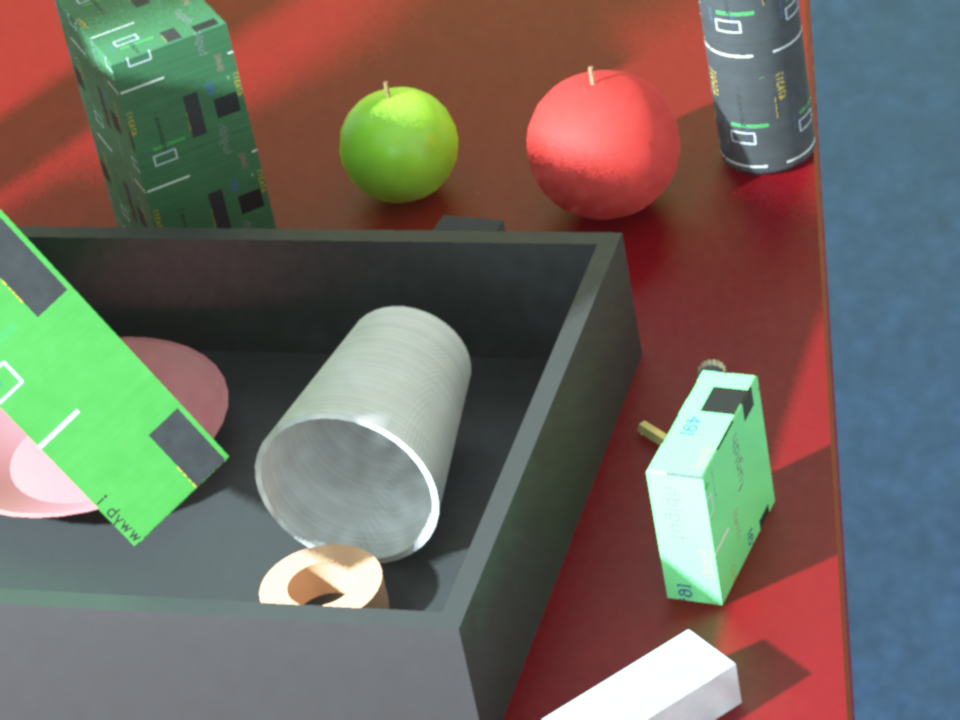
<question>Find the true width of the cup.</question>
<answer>8 cm.</answer>
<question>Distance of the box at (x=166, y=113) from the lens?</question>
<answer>159 cm.</answer>
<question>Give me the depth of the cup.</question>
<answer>147 cm.</answer>
